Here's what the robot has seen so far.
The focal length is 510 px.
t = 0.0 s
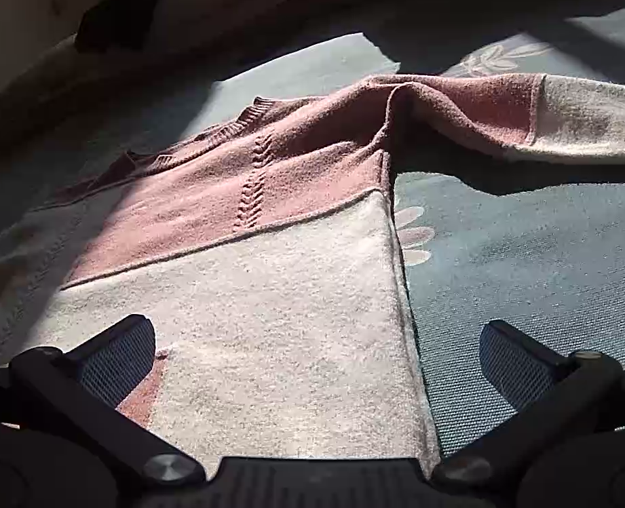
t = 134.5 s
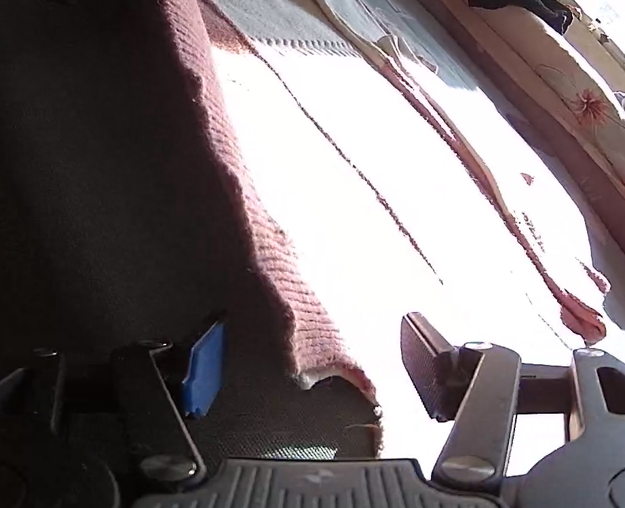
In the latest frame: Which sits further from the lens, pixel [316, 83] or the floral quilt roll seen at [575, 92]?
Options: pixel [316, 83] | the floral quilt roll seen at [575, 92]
the floral quilt roll seen at [575, 92]
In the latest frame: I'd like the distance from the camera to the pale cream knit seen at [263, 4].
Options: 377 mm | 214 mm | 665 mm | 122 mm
377 mm
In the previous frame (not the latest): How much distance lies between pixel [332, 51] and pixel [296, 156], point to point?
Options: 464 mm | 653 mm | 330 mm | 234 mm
330 mm
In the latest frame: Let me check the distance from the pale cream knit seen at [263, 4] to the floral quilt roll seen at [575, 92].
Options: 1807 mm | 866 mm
866 mm
